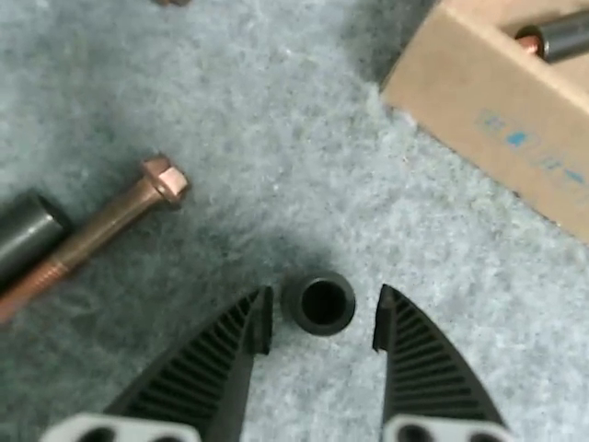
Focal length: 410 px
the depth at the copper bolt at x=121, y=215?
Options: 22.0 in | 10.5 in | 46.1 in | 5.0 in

5.0 in

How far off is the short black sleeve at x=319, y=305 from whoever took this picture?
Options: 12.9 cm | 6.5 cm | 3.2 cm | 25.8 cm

12.9 cm

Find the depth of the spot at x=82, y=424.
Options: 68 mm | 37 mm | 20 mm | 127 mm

68 mm

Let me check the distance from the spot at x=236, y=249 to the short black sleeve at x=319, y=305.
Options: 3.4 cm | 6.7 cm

3.4 cm

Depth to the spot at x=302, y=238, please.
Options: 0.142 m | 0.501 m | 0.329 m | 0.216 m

0.142 m

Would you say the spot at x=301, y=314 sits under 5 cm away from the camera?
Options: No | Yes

No

